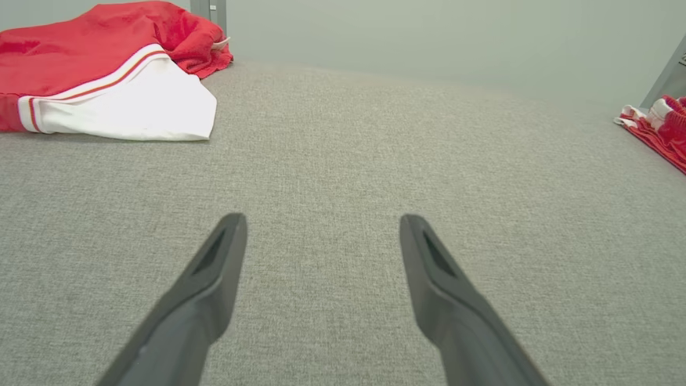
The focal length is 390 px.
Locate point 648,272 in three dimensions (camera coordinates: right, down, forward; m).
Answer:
(0.208, 0.054, 0.270)

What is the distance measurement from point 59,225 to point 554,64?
904 mm

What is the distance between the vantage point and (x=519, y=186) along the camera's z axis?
1.020 feet

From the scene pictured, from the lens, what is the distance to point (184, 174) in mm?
257

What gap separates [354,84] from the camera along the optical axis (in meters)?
0.436

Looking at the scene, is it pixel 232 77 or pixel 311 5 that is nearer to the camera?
pixel 232 77

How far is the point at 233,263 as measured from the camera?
0.286 feet

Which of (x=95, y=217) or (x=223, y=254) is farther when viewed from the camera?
(x=95, y=217)

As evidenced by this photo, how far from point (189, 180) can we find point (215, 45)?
23.1cm

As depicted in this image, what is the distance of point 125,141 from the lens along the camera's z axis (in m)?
0.276

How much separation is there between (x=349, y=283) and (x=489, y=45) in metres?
0.729

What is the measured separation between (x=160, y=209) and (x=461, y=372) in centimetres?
21.2

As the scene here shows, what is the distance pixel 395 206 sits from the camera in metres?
0.269

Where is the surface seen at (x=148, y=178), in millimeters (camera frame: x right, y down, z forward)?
(-132, -10, 250)

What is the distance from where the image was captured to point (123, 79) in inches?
12.62

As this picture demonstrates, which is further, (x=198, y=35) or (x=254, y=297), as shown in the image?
(x=198, y=35)

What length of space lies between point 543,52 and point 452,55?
0.602ft

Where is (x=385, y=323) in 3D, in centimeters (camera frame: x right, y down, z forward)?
(2.3, 7.1, 20.8)

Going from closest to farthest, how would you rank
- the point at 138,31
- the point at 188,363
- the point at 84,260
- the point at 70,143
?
the point at 188,363
the point at 84,260
the point at 70,143
the point at 138,31

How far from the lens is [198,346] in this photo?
71mm

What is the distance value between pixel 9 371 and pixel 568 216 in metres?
0.357

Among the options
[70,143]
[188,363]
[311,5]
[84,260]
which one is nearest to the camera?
[188,363]

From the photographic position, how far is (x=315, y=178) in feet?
0.904
